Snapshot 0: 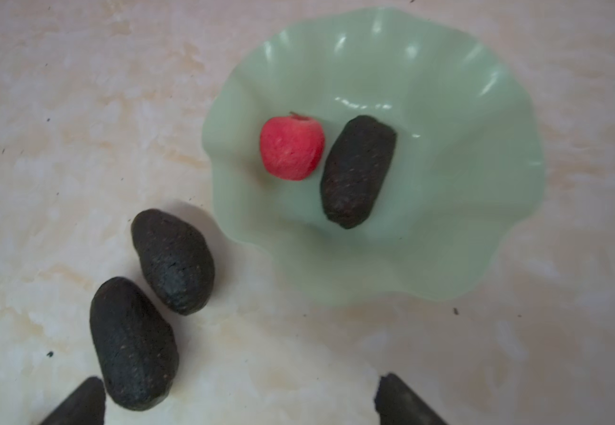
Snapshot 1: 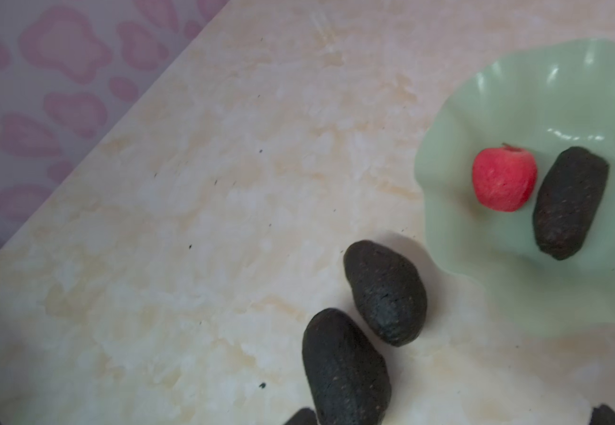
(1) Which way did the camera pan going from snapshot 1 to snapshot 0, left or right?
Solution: right
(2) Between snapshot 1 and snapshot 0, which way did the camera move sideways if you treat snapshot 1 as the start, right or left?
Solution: right
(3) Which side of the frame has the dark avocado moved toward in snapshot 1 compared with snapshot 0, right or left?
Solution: right
